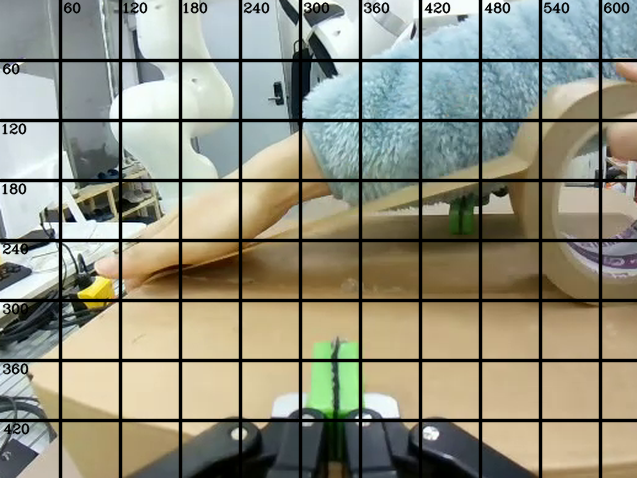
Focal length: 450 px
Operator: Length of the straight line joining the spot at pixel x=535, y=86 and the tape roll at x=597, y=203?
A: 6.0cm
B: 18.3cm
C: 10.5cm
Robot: B
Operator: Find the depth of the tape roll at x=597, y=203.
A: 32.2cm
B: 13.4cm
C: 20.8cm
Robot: A
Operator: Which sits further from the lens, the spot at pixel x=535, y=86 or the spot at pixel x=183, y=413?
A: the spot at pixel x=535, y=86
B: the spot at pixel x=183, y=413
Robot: A
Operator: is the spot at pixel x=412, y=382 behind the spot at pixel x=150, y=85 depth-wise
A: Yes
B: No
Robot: B
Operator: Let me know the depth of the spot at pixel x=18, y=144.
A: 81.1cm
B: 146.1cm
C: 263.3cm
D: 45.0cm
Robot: A
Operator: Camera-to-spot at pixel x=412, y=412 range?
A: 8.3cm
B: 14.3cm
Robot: B
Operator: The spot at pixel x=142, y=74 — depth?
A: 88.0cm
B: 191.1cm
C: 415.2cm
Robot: C
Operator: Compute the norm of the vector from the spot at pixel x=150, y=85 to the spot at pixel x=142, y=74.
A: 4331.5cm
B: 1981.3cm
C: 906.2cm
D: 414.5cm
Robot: D
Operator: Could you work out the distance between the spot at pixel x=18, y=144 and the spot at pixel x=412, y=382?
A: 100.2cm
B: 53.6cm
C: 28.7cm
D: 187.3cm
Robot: A
